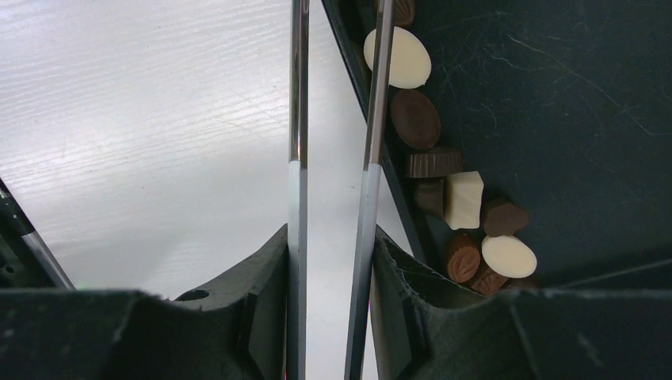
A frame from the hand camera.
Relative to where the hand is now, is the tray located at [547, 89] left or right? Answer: right
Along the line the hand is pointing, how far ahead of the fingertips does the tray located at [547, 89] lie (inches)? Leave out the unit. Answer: 3.5
